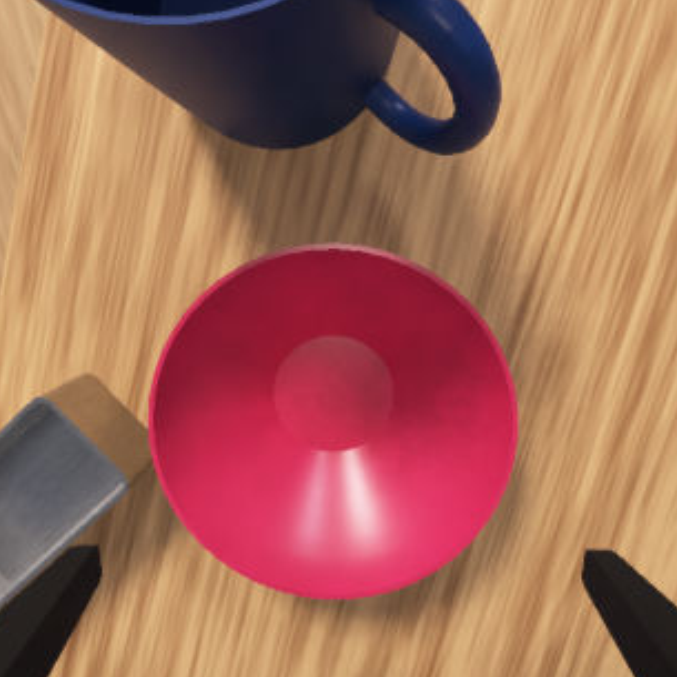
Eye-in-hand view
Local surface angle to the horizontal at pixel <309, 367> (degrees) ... 0
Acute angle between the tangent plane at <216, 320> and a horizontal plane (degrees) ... 50
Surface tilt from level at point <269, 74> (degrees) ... 89
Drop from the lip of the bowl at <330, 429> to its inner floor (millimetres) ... 36
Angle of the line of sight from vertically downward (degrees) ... 12
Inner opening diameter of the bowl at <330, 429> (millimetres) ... 120
